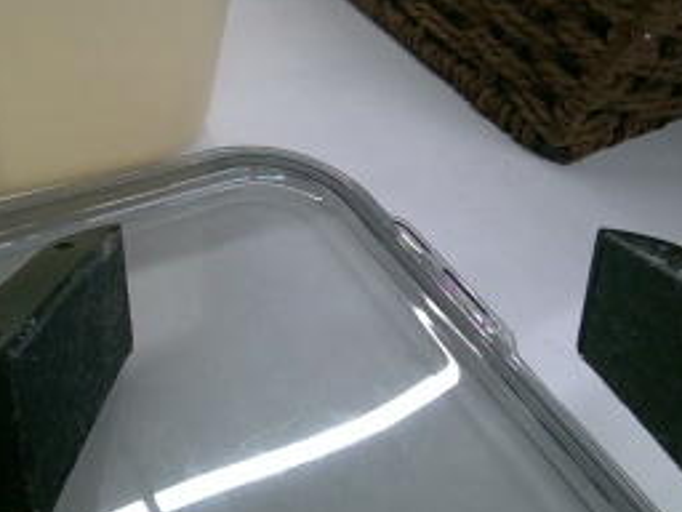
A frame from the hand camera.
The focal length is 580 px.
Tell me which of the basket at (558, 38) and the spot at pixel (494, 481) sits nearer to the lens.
The spot at pixel (494, 481).

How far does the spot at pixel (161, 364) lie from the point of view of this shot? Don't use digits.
Eleven centimetres.

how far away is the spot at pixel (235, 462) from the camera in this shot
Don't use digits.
Ten centimetres.

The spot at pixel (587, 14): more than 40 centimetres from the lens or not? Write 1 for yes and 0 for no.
0

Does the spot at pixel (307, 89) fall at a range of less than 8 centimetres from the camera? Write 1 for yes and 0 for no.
0

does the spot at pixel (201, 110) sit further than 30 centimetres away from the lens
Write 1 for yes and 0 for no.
0

